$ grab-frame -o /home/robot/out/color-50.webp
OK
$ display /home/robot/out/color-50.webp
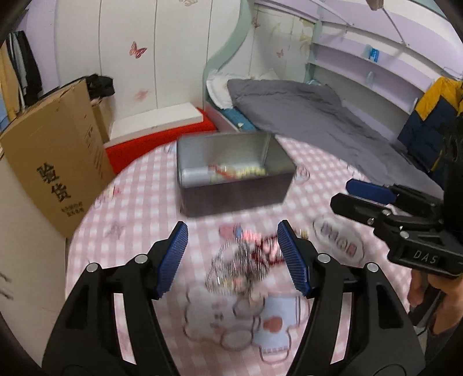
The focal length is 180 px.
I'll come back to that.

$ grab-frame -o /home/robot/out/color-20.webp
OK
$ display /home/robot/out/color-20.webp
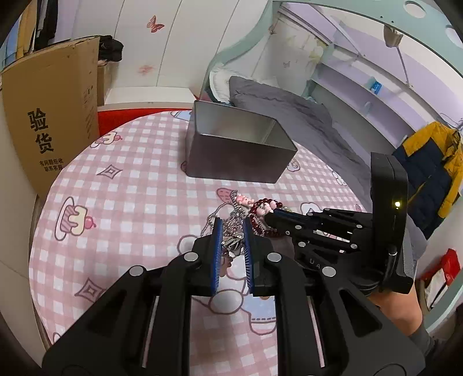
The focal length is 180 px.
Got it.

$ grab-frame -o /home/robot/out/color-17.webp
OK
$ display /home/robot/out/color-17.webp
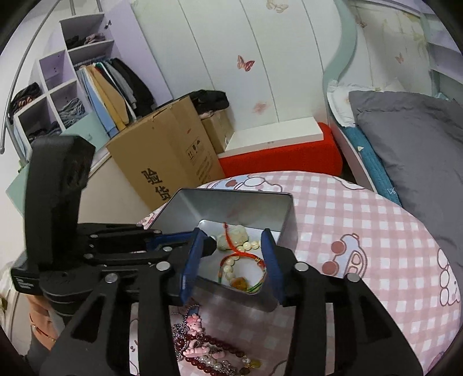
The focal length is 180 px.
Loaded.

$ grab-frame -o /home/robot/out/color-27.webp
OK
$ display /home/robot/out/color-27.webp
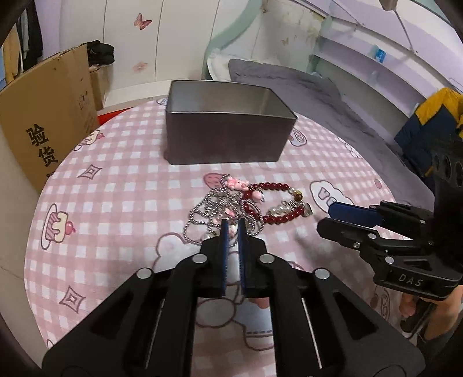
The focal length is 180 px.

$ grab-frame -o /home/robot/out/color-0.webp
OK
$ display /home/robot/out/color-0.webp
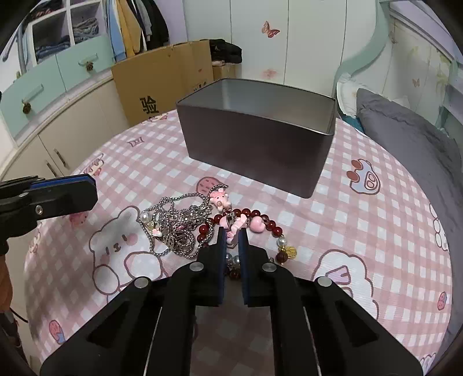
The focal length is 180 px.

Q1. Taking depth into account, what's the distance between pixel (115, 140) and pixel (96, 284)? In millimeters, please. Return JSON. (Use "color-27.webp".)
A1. {"value_mm": 182}

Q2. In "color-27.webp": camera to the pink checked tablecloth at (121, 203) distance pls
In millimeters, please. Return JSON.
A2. {"value_mm": 149}

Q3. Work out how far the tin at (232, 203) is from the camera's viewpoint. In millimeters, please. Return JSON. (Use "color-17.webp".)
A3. {"value_mm": 196}

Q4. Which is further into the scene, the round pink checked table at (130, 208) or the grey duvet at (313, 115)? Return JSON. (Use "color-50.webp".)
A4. {"value": "grey duvet"}

